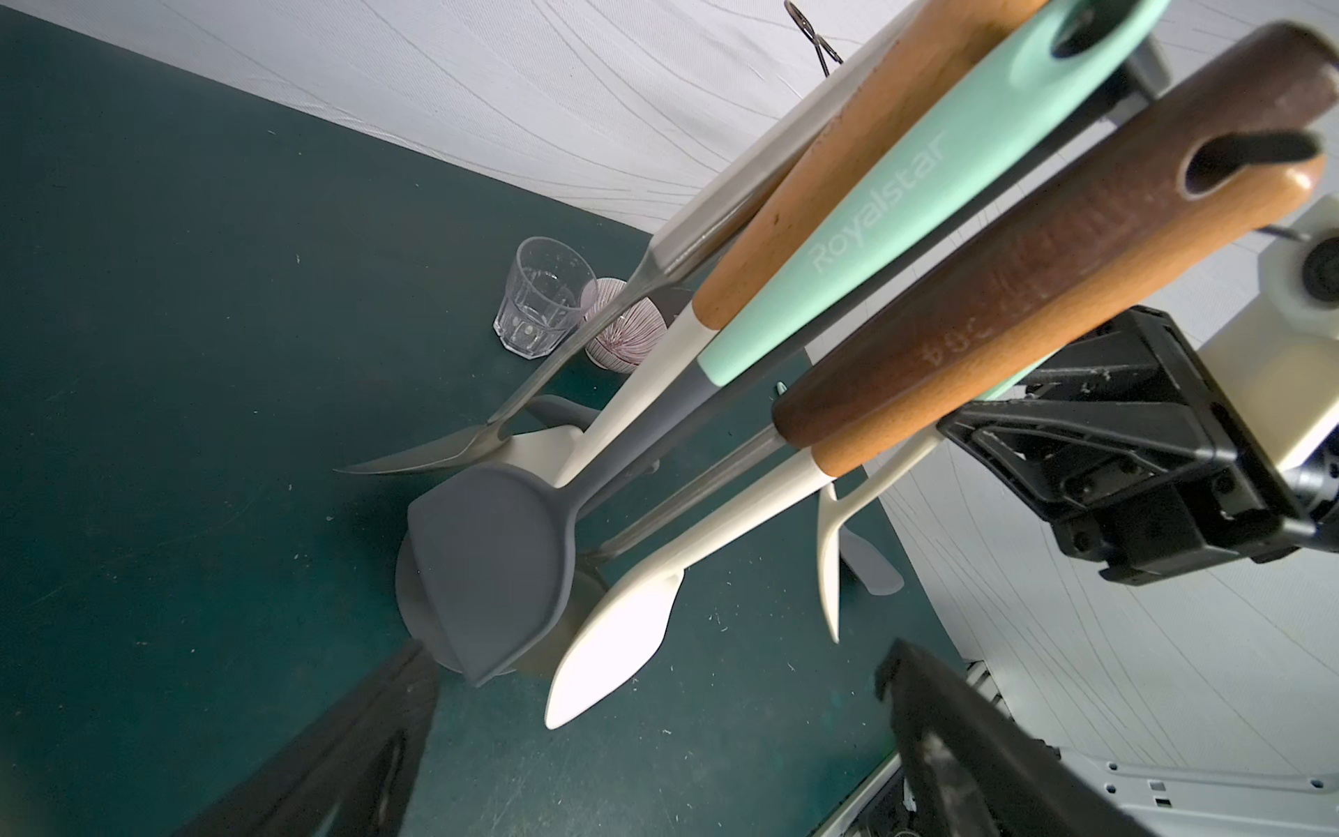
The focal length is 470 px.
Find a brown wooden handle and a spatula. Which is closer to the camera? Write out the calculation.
Brown wooden handle: at (1109, 207), depth ≈ 8.2 cm
Spatula: at (490, 524), depth ≈ 23.0 cm
Comparison: 8.2 < 23.0
Closer to the camera: brown wooden handle
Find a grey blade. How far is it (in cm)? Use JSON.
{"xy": [867, 562], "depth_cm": 61.5}
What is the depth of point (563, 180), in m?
0.647
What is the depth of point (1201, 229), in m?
0.079
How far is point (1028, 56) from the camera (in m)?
0.083
